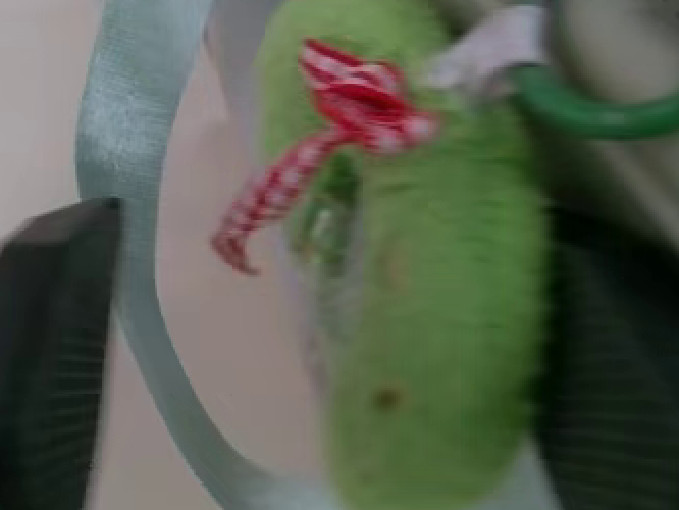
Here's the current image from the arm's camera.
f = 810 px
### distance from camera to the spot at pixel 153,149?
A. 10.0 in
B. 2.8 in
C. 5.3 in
C.

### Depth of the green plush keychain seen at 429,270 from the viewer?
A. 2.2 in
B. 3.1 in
B.

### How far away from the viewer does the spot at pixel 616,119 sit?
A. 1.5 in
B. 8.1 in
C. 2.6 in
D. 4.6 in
C.

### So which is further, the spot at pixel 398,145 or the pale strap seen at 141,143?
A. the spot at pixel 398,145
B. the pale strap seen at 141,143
B.

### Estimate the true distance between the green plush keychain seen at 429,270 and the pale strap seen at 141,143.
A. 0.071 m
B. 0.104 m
A.

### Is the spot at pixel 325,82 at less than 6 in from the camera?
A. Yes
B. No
A.

